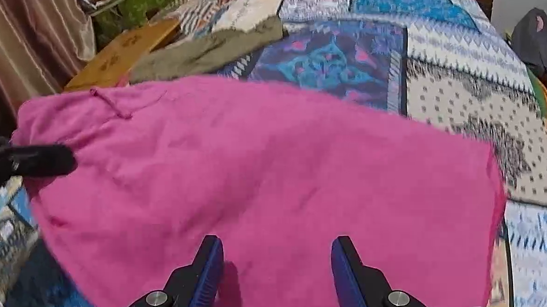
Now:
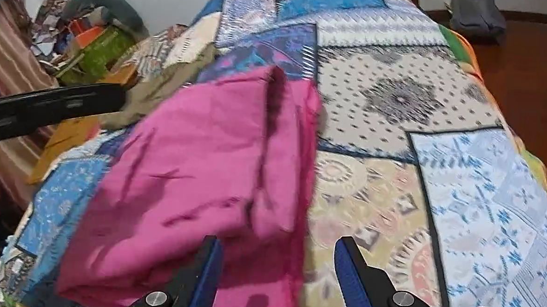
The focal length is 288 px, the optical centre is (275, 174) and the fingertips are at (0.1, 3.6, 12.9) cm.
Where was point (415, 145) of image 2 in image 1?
[505, 214]
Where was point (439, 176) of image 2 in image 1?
[523, 259]
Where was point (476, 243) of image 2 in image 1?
out of view
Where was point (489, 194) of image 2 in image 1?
out of view
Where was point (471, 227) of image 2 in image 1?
out of view
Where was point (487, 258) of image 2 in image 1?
out of view
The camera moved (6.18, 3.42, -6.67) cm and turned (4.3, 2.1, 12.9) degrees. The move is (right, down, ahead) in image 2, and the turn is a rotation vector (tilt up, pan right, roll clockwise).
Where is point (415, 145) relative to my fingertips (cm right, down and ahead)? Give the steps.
Match in image 1: (505, 214)
Lens distortion: too large to triangulate
Depth by eye ~ 27.0 cm
Right of the camera ~ 14.4 cm
Down from the camera ~ -3.1 cm
From the fingertips = (right, down, depth) - fingertips = (14.4, -3.1, 27.0) - (0.1, 3.6, 12.9) = (14.3, -6.7, 14.1) cm
Would the fingertips close on that exact spot? no
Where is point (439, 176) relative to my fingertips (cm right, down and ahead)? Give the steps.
Match in image 1: (523, 259)
Lens distortion: too large to triangulate
Depth by eye ~ 23.4 cm
Right of the camera ~ 15.2 cm
Down from the camera ~ 0.1 cm
From the fingertips = (right, down, depth) - fingertips = (15.2, 0.1, 23.4) - (0.1, 3.6, 12.9) = (15.1, -3.5, 10.5) cm
Would the fingertips close on that exact spot? no
